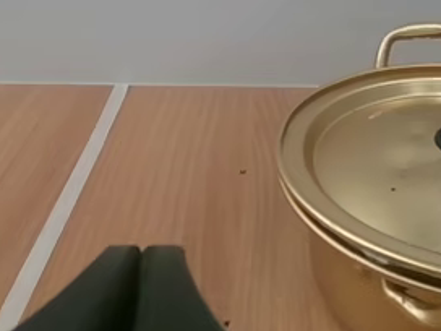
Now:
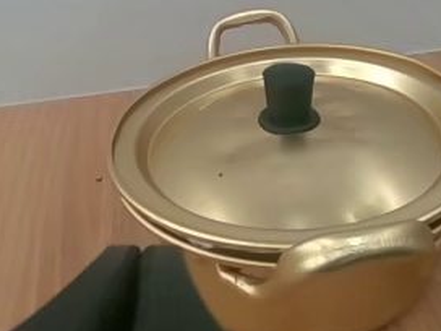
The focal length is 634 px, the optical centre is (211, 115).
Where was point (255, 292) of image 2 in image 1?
[424, 318]
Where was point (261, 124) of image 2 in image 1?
[438, 143]
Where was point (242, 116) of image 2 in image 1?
[417, 131]
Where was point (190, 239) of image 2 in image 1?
[364, 251]
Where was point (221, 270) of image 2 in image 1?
[387, 287]
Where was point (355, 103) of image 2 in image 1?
out of view
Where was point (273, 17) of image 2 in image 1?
out of view
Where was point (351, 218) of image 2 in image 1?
out of view
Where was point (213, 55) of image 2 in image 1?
[383, 64]
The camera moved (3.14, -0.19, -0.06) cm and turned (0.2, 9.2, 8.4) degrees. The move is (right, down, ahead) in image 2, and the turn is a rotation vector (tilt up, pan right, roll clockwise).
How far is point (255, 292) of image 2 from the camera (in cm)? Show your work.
In image 1: (424, 318)
Lens distortion: small
With the camera's turn undone = (424, 318) rotated by (-0.2, -9.2, -8.4) degrees = (342, 287)
Disparity in x = 342 − 255 = 87 px
Pixels from centre = 342 − 211 = 131 px
Depth = (focal length × move right − pixels from centre × move ahead) ÷ disparity = (634 × 3.14 − 131 × (-0.06)) ÷ 87 = (1990.76 − (-7.86)) ÷ 87 = 1998.62 ÷ 87 = 23.0 cm
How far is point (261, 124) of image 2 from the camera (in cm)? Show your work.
In image 1: (438, 143)
Lens distortion: small
With the camera's turn undone = (438, 143) rotated by (-0.2, -9.2, -8.4) degrees = (331, 119)
Disparity in x = 331 − 261 = 70 px
Pixels from centre = 331 − 211 = 120 px
Depth = (focal length × move right − pixels from centre × move ahead) ÷ disparity = (634 × 3.14 − 120 × (-0.06)) ÷ 70 = (1990.76 − (-7.2)) ÷ 70 = 1997.96 ÷ 70 = 28.5 cm
